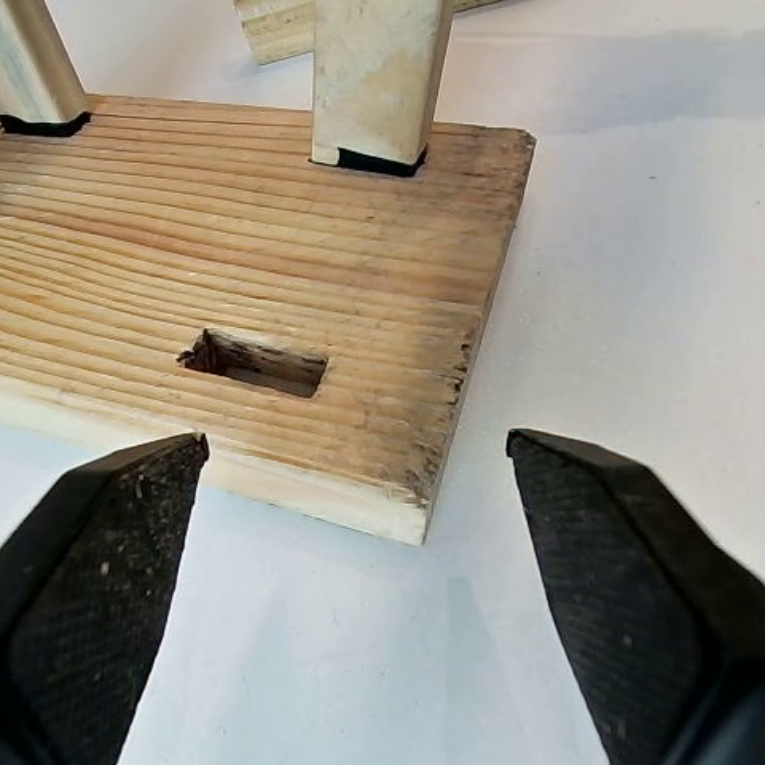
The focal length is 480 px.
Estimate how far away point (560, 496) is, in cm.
7.9
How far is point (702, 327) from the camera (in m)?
0.160
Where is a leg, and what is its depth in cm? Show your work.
Position in the image: (380, 51)
Opposite edges: (314, 85), (437, 87)
Size in the image = sqrt((437 - 314)**2 + (87 - 85)**2) = 123 px
Physical size ~ 4.1 cm
Depth = focal length * physical size / size in the image = 480 * 4.1 / 123 = 16.0 cm
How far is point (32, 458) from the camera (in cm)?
15.3
